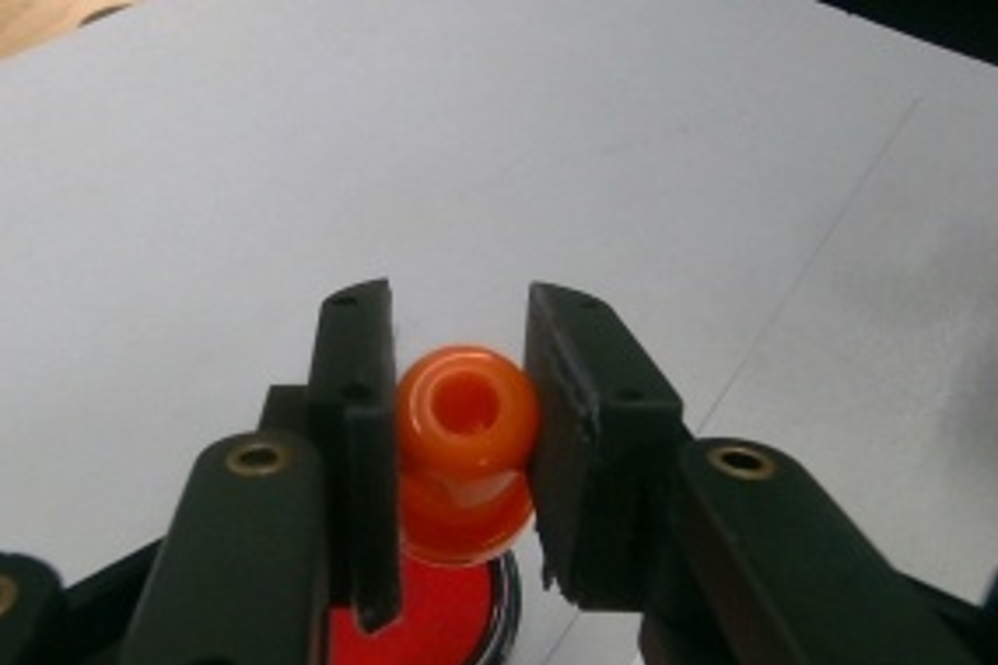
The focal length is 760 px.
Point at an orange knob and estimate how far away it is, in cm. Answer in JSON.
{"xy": [463, 393], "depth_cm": 10.0}
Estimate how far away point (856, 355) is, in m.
0.245
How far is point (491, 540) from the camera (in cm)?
10.5
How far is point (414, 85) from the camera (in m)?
0.315
